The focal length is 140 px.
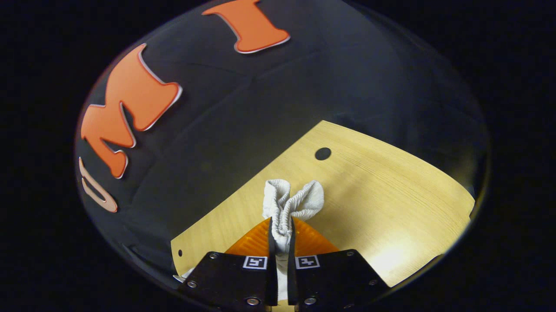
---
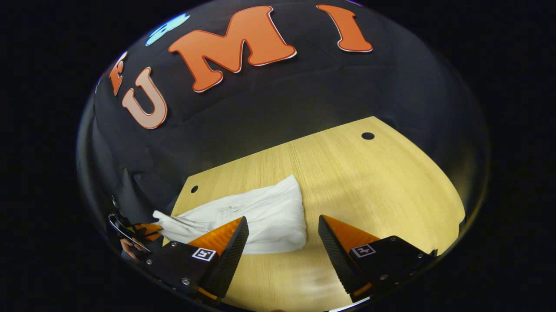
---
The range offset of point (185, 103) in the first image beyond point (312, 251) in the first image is seven inches.
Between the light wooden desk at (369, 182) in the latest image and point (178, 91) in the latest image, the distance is thirty inches.
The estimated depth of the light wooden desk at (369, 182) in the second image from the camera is fourteen inches.
